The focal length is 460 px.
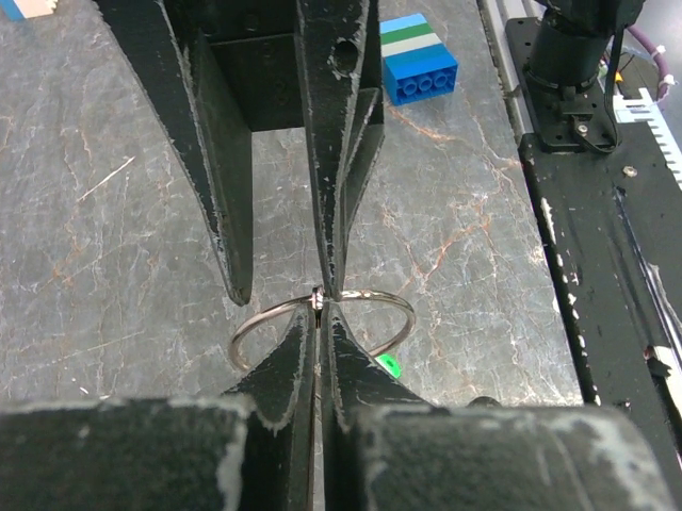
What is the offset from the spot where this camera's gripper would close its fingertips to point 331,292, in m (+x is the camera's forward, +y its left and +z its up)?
(0.010, -0.004, 0.006)

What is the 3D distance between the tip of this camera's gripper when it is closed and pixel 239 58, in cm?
9.3

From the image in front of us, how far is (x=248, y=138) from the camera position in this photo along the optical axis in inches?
7.57

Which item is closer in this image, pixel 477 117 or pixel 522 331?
pixel 522 331

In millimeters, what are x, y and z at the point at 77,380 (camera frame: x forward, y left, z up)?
(329, 194, -92)

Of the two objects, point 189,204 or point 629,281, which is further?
point 189,204

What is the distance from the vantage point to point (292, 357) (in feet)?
0.327

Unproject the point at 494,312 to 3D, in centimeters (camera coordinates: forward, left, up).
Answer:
(34.2, -11.2, -4.2)

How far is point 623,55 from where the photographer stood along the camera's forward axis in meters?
0.489

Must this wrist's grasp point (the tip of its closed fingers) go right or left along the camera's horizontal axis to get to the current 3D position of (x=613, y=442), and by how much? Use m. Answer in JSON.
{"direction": "right", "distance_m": 0.026}

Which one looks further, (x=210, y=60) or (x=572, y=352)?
(x=572, y=352)

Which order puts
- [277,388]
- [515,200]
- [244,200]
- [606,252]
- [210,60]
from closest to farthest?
[277,388]
[210,60]
[244,200]
[606,252]
[515,200]

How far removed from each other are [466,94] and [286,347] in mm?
429

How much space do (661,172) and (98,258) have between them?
0.485 m

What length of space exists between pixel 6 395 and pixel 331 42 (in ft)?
1.159

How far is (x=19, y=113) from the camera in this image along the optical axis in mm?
497

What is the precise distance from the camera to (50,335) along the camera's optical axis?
1.146 feet

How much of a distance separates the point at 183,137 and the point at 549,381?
0.283 metres

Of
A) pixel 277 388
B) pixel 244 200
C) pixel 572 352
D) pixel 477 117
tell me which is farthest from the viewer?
pixel 477 117

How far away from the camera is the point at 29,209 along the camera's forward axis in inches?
16.58

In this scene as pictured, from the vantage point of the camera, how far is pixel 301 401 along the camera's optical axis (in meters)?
0.077

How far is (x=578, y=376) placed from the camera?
0.319m

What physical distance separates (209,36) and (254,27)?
0.015 metres

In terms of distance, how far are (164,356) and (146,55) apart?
0.840 ft

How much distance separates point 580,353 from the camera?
1.060 feet

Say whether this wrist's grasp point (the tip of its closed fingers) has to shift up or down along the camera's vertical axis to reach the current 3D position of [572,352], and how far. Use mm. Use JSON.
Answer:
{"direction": "down", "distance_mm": 50}

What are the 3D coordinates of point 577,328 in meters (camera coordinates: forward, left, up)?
(0.332, -0.167, -0.052)
